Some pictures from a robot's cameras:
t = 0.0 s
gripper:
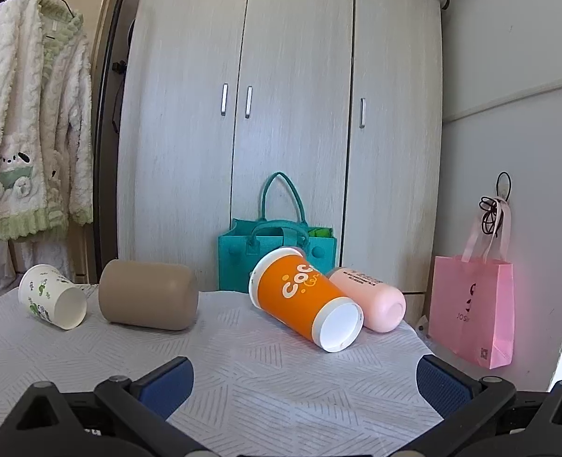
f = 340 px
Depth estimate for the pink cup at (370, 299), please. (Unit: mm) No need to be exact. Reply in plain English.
Approximately 393 mm.

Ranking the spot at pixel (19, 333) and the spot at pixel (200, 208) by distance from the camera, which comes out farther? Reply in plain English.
I'd go with the spot at pixel (200, 208).

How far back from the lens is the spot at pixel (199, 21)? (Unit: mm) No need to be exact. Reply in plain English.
The camera is 926 mm from the spot at pixel (199, 21).

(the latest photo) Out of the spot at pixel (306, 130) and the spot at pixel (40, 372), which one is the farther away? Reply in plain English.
The spot at pixel (306, 130).

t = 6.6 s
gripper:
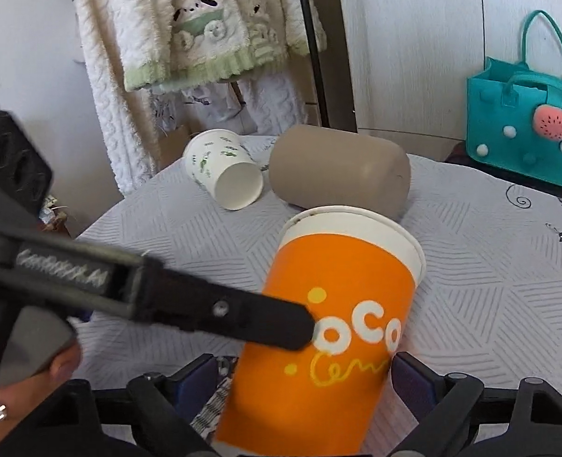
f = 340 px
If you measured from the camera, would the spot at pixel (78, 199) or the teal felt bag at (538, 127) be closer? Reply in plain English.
Should be the teal felt bag at (538, 127).

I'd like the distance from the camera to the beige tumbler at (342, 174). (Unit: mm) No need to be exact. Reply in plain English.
Maybe 257 mm.

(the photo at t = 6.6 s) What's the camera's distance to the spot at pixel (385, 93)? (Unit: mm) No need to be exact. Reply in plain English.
Maybe 840 mm.

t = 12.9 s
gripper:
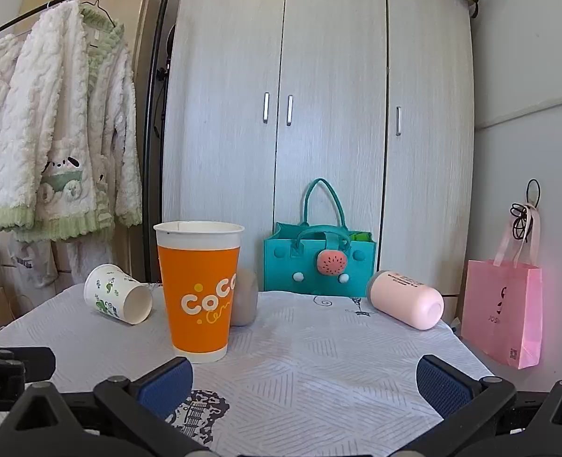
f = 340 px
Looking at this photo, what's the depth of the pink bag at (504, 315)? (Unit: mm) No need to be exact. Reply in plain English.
Somewhere near 772 mm.

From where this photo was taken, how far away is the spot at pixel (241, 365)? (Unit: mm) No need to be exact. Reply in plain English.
Roughly 322 mm from the viewpoint.

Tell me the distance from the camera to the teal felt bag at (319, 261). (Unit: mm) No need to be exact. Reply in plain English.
Its depth is about 871 mm.

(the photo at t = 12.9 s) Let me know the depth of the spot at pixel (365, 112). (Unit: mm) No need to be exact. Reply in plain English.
It's about 1053 mm away.

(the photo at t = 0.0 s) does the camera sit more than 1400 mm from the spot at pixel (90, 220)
no

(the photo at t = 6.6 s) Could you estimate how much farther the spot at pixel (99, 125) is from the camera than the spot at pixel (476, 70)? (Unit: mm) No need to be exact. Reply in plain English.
628 mm, approximately.

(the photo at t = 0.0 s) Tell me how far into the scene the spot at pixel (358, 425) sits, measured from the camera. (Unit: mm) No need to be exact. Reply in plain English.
Its depth is about 220 mm.

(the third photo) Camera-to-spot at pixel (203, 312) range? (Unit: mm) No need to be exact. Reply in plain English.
Roughly 314 mm.

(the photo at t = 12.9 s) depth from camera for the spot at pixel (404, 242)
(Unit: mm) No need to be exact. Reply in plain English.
About 1110 mm.

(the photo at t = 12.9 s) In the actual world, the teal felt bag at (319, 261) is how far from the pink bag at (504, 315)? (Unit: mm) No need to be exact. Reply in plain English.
Best guess: 524 mm.

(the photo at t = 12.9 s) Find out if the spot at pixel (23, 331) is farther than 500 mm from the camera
no

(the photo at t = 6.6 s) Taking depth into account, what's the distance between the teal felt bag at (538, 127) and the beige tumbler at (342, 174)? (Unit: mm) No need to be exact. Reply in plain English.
It comes to 494 mm.

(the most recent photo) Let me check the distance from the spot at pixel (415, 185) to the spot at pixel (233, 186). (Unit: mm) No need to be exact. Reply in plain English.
Just about 587 mm.

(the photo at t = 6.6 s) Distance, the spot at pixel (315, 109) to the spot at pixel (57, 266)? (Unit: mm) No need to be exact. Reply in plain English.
Approximately 1099 mm.

